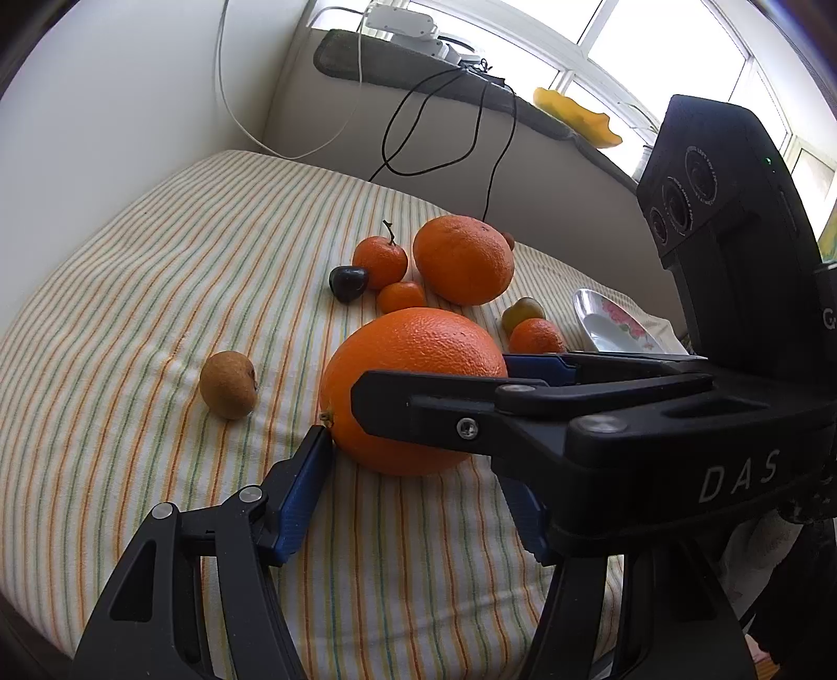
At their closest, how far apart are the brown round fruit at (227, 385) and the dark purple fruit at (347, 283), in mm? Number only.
79
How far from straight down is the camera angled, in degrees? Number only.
50
